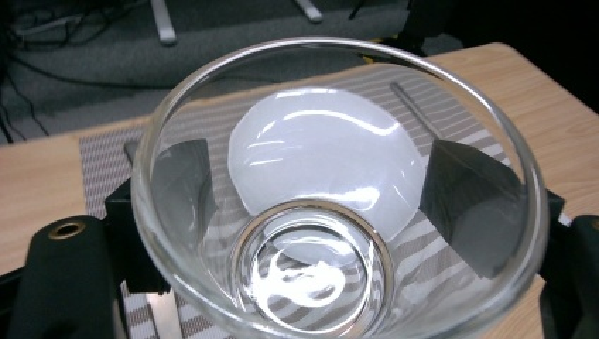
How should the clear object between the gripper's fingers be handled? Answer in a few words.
Gently, without squeezing too hard
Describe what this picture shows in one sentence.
A gripper holds a clear glass over a wooden table set with a white plate and cutlery on a striped placemat.
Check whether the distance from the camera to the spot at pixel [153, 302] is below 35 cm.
Yes.
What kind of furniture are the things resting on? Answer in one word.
Table
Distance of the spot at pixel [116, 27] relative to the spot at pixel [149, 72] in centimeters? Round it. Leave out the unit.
39
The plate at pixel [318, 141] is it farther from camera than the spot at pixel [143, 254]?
Yes.
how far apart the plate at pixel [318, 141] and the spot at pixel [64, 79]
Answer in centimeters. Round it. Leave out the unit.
154
